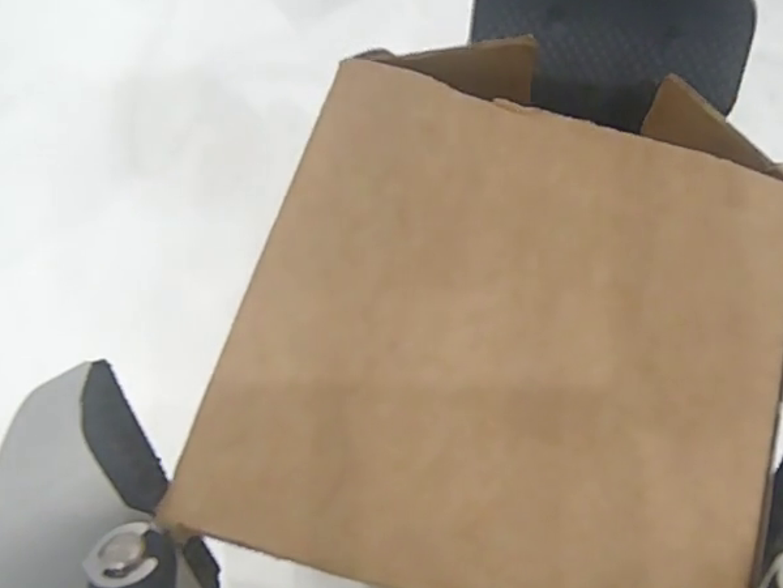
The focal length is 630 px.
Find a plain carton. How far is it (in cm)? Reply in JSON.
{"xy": [517, 312], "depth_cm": 9.1}
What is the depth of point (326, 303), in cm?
8.9
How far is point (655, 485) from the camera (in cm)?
8.9
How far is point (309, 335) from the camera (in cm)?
8.8
